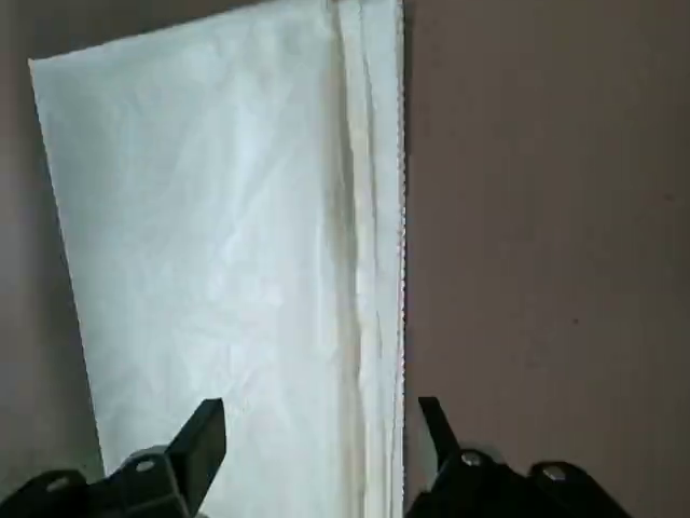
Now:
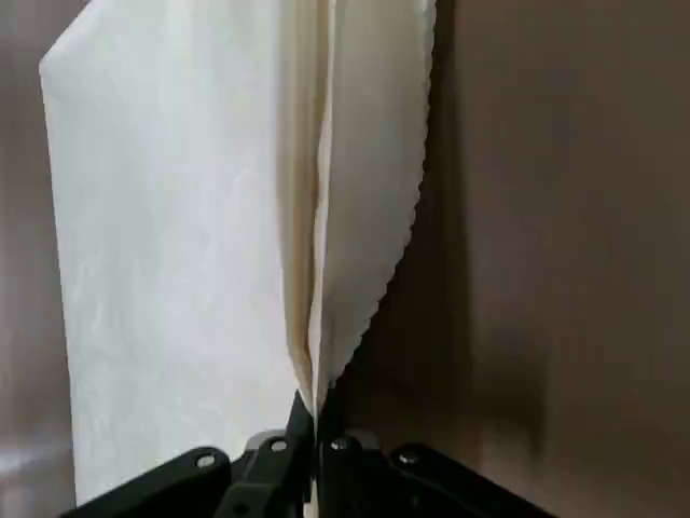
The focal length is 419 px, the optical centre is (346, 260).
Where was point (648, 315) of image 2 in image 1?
[505, 264]
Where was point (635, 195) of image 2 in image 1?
[502, 217]
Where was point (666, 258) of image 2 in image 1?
[512, 242]
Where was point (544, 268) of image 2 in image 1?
[466, 245]
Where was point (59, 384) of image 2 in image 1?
[68, 338]
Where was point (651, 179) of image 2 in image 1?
[507, 211]
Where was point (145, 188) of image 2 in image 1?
[184, 183]
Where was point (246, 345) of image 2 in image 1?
[286, 291]
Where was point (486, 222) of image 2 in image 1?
[440, 224]
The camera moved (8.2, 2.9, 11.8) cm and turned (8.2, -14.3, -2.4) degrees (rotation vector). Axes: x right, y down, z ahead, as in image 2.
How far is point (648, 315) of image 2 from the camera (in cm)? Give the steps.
Same point in image 1: (505, 264)
Lens distortion: small
With the camera's turn undone = (505, 264) rotated by (-8.2, 14.3, 2.4) degrees = (642, 340)
Parallax in y = 340 − 315 = 25 px
Pixels from centre = 340 − 260 = 80 px
Depth = (focal length × move down − pixels from centre × move ahead) / parallax = (419 × 2.9 − 80 × 11.8) / 25 = (1215.1 − 944) / 25 = 271.1 / 25 = 10.8 cm
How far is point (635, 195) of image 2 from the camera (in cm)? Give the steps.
Same point in image 1: (502, 217)
Lens distortion: small
With the camera's turn undone = (502, 217) rotated by (-8.2, 14.3, 2.4) degrees = (636, 286)
Parallax in y = 286 − 195 = 91 px
Pixels from centre = 286 − 260 = 26 px
Depth = (focal length × move down − pixels from centre × move ahead) / parallax = (419 × 2.9 − 26 × 11.8) / 91 = (1215.1 − 306.8) / 91 = 908.3 / 91 = 10.0 cm
